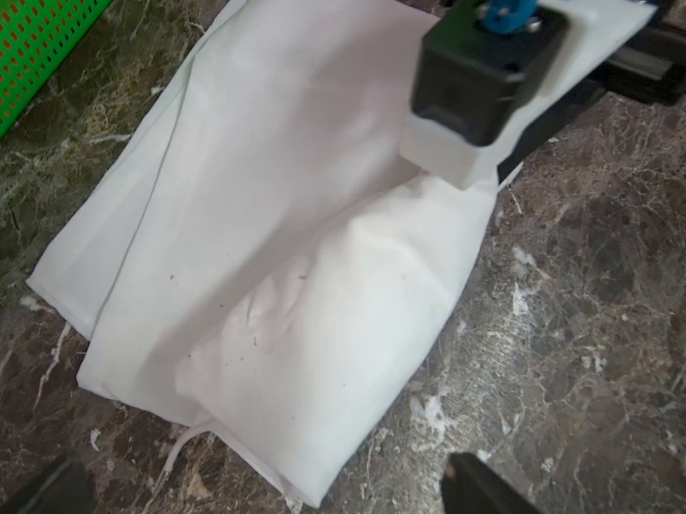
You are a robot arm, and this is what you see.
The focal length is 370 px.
Check whether the shorts @ <265, 250> lies at a greater depth than point <525, 173>. Reply YES or NO.
NO
Estimate depth: the marble table @ <611, 273>. Round it. Don't use digits.
Eleven inches
what is distance of point <462, 253> to the camera
Round it. Don't use digits.
Eight inches
